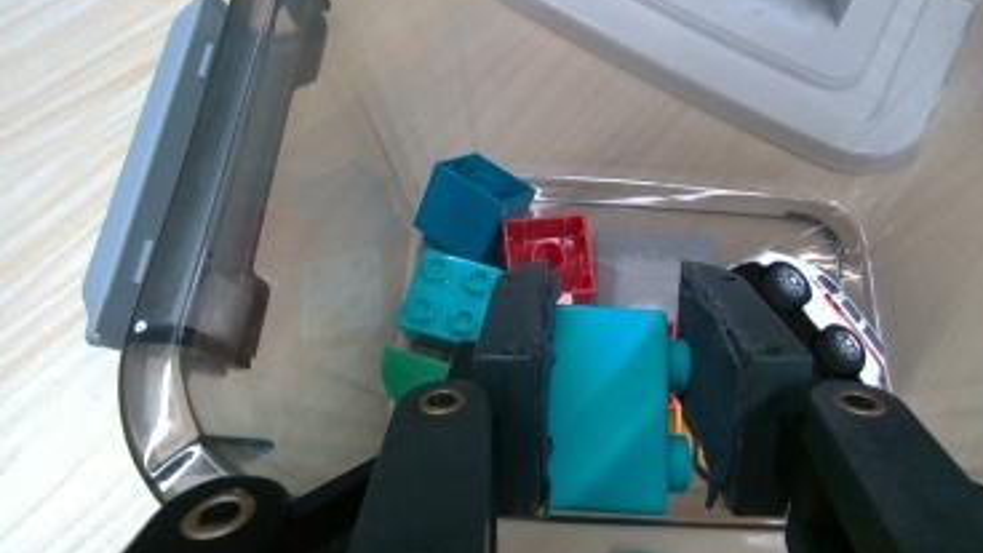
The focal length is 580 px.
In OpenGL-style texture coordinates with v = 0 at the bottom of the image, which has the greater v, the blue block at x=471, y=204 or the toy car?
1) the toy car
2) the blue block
2
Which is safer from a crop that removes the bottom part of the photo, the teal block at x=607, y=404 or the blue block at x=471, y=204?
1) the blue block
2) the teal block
1
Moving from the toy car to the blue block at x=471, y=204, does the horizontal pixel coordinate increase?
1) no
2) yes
1
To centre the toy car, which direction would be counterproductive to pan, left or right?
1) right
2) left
2
